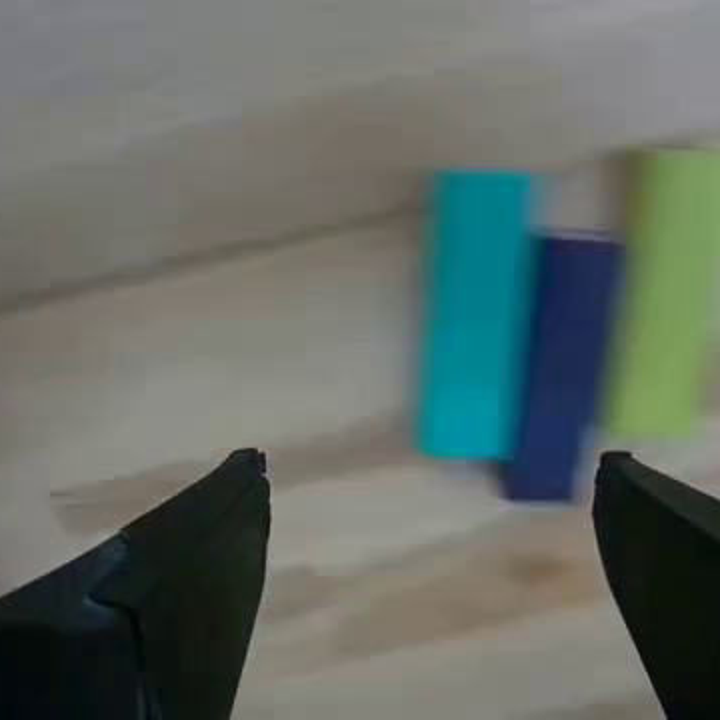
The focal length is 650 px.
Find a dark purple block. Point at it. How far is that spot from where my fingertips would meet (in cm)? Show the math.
Where the fingertips would meet: pixel (435, 479), depth ≈ 11.0 cm
Dark purple block: pixel (555, 365), depth ≈ 17.0 cm
Forward = object depth − fingertip depth = 17.0 − 11.0 = 6.0 cm
Right of the fingertips ≈ 3.7 cm
Down from the fingertips ≈ -1.9 cm
Straight-line distance = √(forward² + right² + down²) = √(6.0² + 3.7² + (-1.9)²) = 7.3 cm
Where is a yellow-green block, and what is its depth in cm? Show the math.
Location: (671, 287)
Opposite edges: (655, 437), (692, 149)
Span in the image = √((692 − 655)² + (437 − 149)²) = 290 px
Physical span ≈ 7.6 cm
Depth = focal length × physical span / span in the image = 650 × 7.6 / 290 = 17.0 cm
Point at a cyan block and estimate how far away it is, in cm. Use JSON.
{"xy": [475, 313], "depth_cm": 16.4}
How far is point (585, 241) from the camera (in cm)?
16.1
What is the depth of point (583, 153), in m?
0.164
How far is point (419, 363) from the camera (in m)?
0.182
